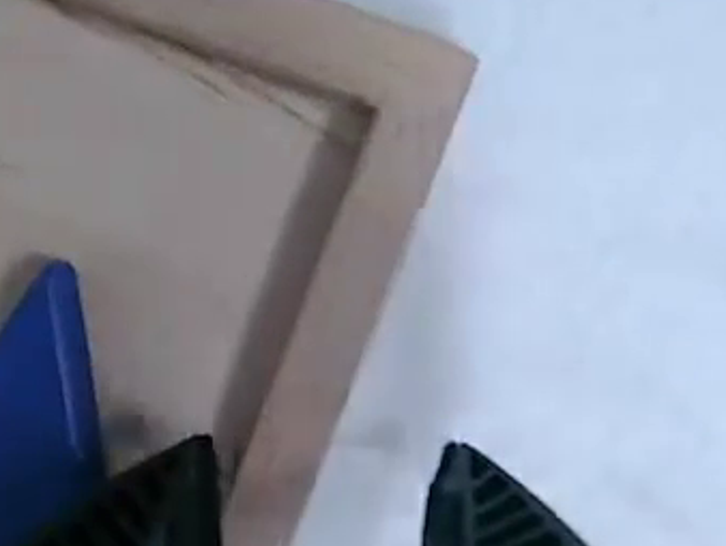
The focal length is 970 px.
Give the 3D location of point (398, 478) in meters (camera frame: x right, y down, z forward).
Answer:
(0.005, 0.030, 0.143)

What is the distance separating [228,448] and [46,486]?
2.7cm

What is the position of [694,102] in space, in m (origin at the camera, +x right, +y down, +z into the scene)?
(0.045, -0.023, 0.139)

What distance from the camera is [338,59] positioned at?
0.126 m

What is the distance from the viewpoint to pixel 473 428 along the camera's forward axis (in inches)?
5.63

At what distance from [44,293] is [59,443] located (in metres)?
0.021

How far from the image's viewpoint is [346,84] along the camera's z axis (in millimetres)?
128

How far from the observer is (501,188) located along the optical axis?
139 millimetres

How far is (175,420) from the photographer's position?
0.457 feet

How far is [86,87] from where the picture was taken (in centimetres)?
13.2

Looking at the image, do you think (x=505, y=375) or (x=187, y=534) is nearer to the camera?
(x=187, y=534)

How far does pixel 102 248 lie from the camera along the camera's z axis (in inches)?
5.32

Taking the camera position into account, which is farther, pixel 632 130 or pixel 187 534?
pixel 632 130

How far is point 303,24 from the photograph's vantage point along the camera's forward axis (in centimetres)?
12.7

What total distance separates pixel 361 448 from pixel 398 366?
0.013m

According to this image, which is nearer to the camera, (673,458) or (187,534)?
(187,534)

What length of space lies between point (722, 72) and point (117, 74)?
0.083 meters

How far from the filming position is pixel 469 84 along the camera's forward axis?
0.423ft

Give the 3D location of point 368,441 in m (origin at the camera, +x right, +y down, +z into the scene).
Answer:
(0.001, 0.025, 0.142)

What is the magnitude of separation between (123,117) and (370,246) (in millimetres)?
39

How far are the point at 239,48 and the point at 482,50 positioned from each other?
3.4 cm
